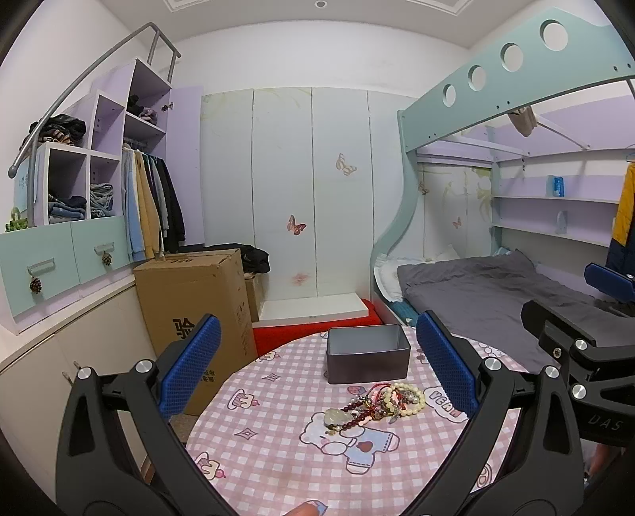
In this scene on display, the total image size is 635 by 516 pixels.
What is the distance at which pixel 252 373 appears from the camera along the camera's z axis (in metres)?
0.41

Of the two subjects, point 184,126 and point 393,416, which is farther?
point 184,126

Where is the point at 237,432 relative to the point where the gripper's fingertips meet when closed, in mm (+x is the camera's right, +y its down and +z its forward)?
(-116, 233, 130)

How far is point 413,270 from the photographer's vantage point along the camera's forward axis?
4.566 ft

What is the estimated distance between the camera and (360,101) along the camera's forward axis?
1.48m

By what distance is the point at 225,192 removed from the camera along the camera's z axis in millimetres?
1480

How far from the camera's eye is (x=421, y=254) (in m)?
1.67

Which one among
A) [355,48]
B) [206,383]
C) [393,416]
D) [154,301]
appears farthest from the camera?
[355,48]

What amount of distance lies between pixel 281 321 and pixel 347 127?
1.29 metres

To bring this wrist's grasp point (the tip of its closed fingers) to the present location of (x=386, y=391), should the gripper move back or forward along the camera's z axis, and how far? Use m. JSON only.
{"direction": "forward", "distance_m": 0.185}

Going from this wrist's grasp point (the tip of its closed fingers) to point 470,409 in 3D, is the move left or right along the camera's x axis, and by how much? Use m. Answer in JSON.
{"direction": "right", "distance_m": 0.046}

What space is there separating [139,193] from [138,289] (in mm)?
477

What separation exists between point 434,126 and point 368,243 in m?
0.87

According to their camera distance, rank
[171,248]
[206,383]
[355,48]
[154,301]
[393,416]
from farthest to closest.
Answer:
[355,48] → [171,248] → [206,383] → [154,301] → [393,416]

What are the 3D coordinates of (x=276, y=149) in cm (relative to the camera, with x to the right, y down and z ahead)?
(-27.5, -61.3, 147.7)

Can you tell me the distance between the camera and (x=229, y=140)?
1.43 m

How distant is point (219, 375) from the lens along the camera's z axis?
0.92m

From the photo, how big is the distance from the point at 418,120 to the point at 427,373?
4.572 feet

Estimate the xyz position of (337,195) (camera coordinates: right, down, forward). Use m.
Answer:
(0.119, -0.320, 1.562)

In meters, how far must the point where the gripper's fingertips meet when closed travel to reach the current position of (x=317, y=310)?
1.33

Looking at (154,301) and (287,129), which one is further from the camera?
(287,129)

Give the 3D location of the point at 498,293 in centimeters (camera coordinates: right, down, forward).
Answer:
(95.3, 25.8, 103.3)

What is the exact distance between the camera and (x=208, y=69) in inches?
52.31

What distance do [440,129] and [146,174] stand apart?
1539 millimetres

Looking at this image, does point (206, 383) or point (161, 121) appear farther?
point (161, 121)

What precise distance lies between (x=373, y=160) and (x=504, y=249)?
131.9 centimetres

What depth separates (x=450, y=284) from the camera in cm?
123.9
